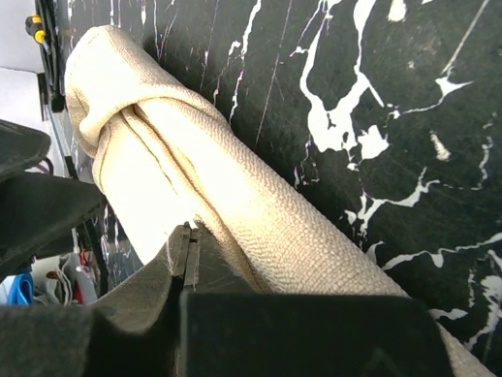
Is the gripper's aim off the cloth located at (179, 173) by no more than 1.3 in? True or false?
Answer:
true
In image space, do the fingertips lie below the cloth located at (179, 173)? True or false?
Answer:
true
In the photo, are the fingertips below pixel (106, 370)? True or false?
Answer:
false
